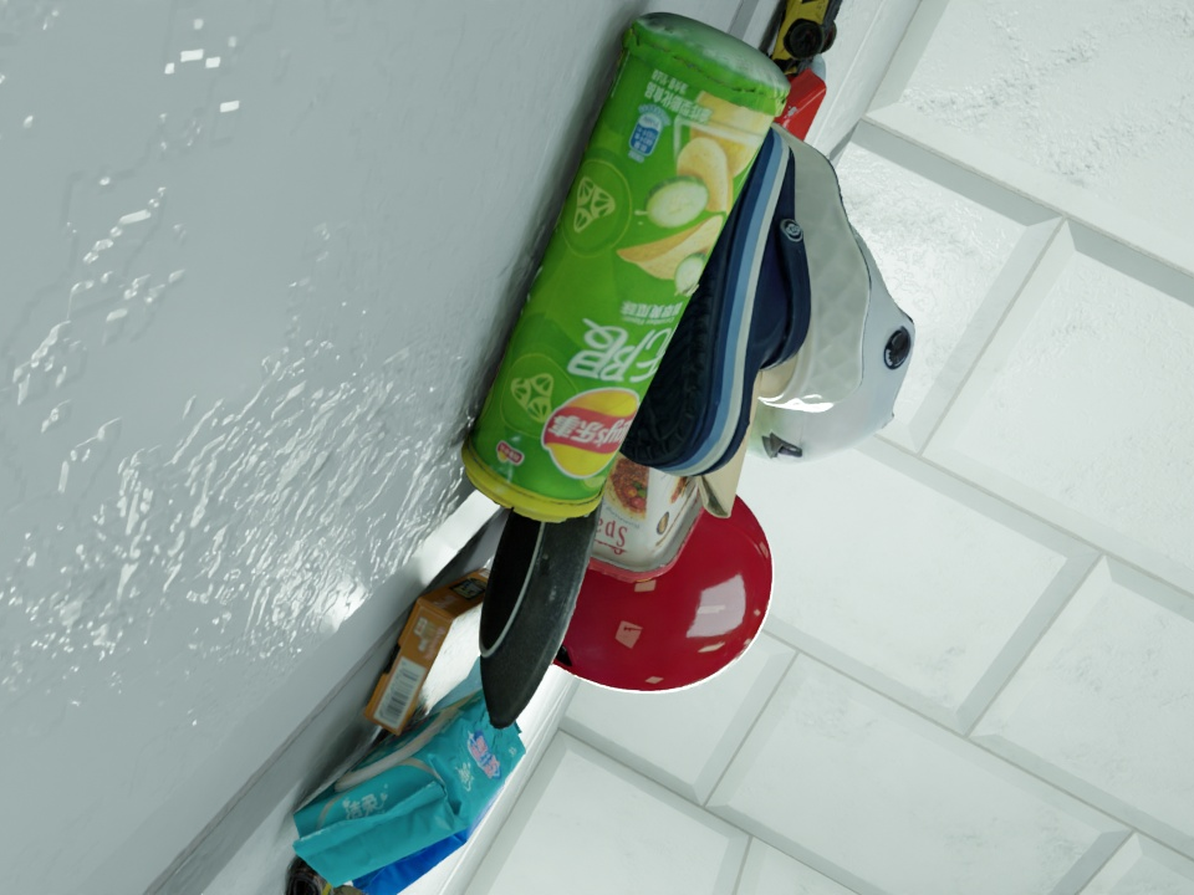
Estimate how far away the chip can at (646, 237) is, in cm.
50.1
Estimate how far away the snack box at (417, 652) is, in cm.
69.7
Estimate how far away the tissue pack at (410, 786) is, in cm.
63.5
